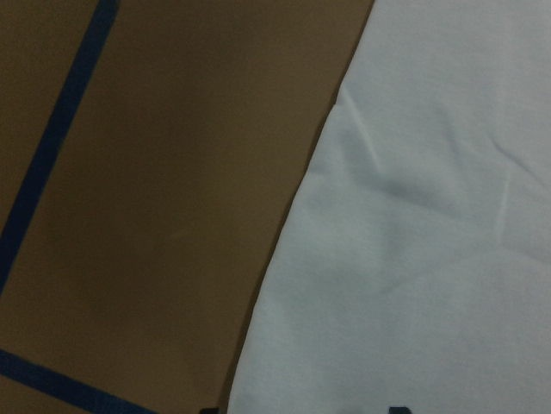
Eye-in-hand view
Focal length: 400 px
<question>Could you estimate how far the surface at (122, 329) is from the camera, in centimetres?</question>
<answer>17.0 centimetres</answer>
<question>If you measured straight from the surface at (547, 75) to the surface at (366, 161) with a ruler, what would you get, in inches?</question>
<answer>3.5 inches</answer>
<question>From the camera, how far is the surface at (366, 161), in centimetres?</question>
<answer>17.2 centimetres</answer>
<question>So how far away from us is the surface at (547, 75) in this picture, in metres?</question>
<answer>0.173 metres</answer>
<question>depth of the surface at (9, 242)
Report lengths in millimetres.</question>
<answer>174 millimetres</answer>
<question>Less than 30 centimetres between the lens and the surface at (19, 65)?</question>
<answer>yes</answer>
